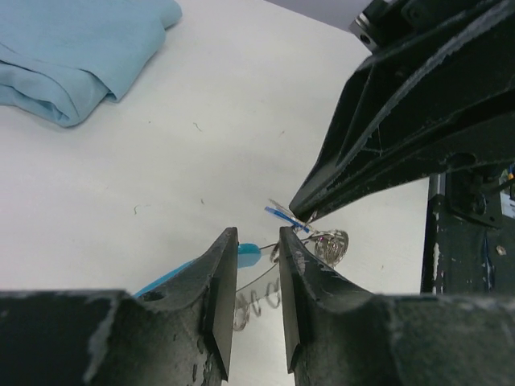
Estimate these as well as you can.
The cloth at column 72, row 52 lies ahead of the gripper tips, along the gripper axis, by 11.3 inches.
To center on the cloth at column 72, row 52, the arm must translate left.
